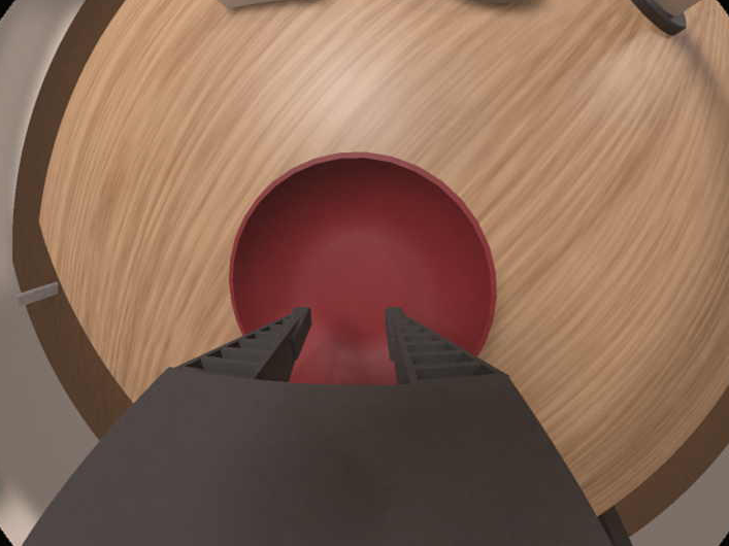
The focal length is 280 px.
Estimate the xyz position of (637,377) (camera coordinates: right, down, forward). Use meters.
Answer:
(0.247, 0.094, 0.149)

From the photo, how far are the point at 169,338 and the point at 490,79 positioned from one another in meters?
0.34

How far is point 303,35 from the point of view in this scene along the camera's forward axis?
14.5cm

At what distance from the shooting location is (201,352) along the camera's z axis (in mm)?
215

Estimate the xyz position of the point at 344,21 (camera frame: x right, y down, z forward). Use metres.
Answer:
(-0.014, -0.178, 0.138)

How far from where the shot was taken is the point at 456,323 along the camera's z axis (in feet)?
0.50

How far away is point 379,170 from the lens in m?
0.13

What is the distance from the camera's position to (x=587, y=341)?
0.15 meters

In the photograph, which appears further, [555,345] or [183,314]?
[183,314]

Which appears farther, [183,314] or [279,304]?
[183,314]

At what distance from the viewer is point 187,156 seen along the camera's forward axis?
179 millimetres

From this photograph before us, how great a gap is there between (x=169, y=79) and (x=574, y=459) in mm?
539

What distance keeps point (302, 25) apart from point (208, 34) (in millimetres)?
99

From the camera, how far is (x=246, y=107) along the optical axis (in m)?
0.16

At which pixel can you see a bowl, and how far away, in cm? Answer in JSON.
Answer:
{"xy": [361, 263], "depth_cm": 16.8}

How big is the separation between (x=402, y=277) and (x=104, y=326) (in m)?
0.39

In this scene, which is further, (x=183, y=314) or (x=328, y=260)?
(x=183, y=314)

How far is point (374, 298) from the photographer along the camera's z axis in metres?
0.17
